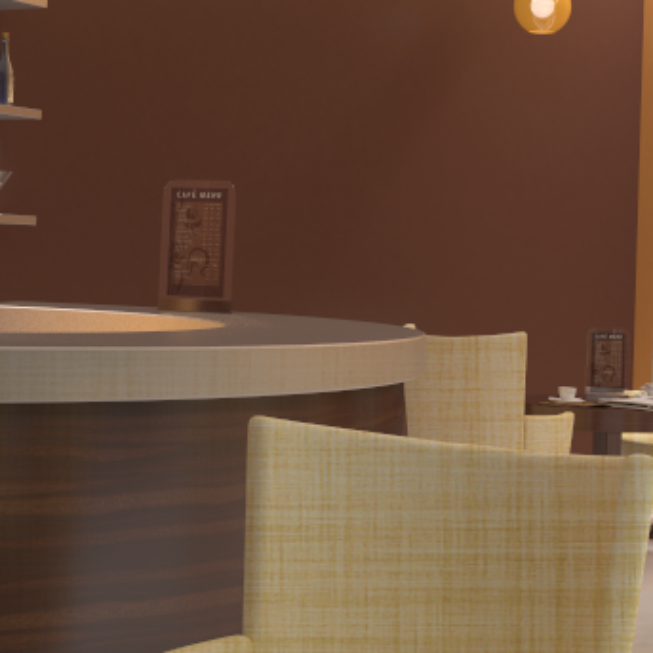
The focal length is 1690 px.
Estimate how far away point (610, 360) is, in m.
7.745
